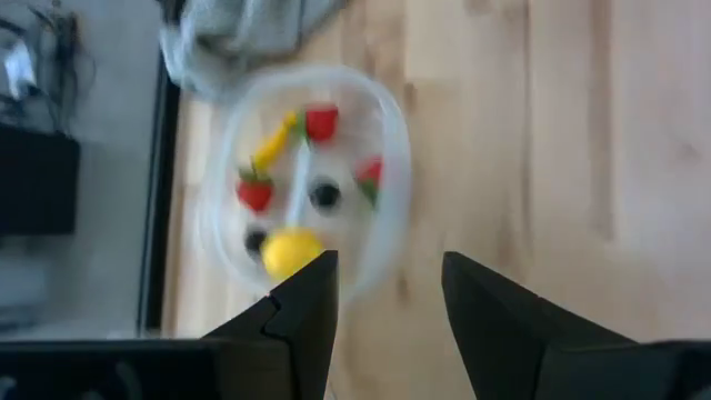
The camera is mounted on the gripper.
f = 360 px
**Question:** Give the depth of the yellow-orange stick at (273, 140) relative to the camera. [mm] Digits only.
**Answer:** 323

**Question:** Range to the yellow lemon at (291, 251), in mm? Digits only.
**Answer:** 288

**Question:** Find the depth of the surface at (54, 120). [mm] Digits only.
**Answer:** 1764

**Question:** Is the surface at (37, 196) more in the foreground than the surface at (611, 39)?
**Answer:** nope

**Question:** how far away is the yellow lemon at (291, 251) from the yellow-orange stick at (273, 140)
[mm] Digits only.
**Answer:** 104

